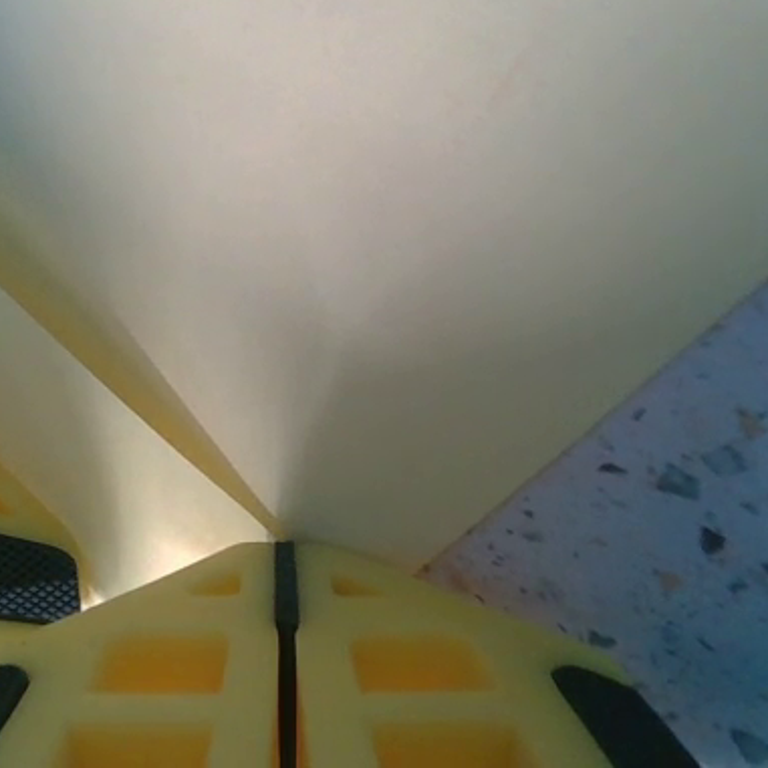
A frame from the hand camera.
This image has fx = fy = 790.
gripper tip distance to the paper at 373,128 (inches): 2
